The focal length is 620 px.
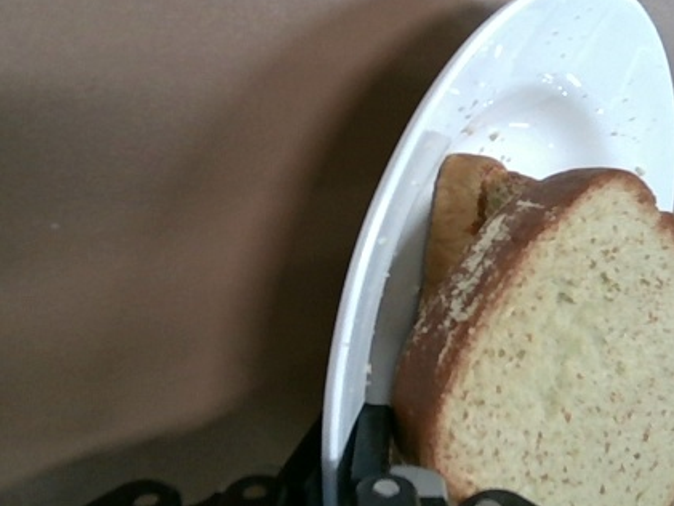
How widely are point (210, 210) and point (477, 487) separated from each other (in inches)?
3.39

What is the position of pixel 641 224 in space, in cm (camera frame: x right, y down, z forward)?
(8.1, -0.7, 15.9)

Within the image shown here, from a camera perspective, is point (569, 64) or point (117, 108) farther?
point (569, 64)

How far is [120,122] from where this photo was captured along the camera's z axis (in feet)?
0.383

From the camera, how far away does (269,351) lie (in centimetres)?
16.0

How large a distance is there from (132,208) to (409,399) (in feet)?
0.234

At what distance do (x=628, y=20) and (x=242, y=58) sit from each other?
4.52 inches

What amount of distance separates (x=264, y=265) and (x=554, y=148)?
0.105m

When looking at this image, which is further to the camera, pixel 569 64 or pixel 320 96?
pixel 569 64

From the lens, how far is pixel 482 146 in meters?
0.174

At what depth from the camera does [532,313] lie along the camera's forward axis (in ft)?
0.467

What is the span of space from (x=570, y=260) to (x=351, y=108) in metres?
0.067

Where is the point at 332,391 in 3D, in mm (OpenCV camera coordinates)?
(-1, 27, 127)

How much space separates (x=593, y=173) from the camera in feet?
0.487

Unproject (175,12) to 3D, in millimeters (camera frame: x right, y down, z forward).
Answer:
(-31, -46, 118)

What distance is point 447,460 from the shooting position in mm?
135

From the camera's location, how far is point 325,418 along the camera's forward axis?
13.2 cm

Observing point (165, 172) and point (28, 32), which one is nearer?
point (28, 32)

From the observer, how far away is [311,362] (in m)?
0.173

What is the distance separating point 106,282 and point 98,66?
0.041m

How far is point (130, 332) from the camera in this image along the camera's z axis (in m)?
0.131

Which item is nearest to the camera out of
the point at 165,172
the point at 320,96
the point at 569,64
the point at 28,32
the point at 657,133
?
the point at 28,32

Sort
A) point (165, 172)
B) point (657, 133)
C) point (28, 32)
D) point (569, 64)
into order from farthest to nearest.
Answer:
1. point (657, 133)
2. point (569, 64)
3. point (165, 172)
4. point (28, 32)
